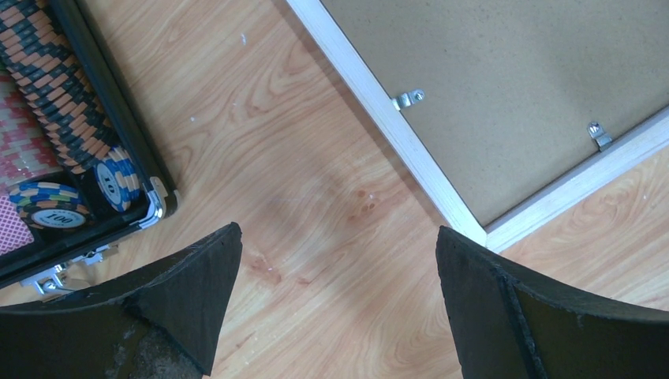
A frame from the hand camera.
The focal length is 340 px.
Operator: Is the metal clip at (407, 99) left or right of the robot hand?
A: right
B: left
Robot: A
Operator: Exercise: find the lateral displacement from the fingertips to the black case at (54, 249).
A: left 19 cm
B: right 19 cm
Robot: A
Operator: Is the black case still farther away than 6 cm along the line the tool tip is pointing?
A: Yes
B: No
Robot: B
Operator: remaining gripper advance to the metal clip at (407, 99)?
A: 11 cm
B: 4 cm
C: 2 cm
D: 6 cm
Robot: A
